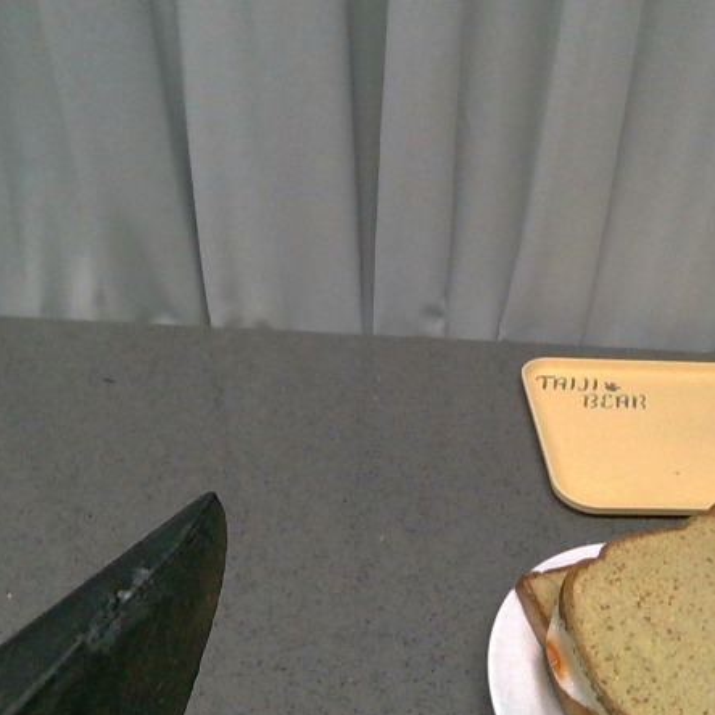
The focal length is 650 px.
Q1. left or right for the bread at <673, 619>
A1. right

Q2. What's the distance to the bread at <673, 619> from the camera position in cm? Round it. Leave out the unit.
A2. 34

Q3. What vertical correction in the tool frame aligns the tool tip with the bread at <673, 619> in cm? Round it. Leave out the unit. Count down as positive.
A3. +21

